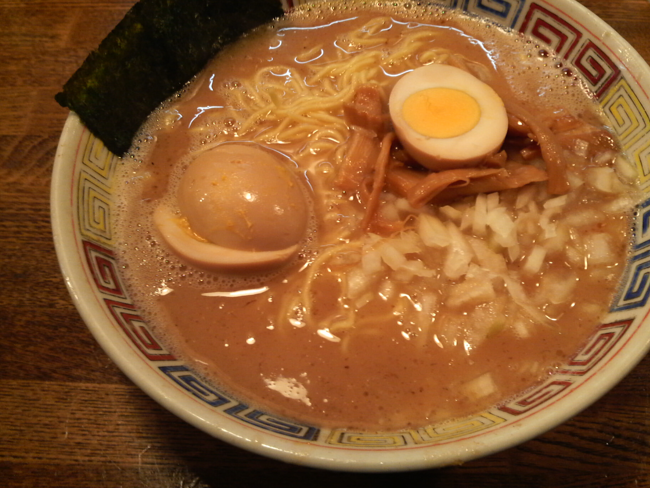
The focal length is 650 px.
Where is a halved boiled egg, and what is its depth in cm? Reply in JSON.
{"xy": [237, 210], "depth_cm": 20.0}
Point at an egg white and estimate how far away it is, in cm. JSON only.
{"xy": [460, 143], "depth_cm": 21.4}
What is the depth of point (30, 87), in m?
0.252
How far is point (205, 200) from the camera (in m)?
0.203
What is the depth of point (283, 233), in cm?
20.6
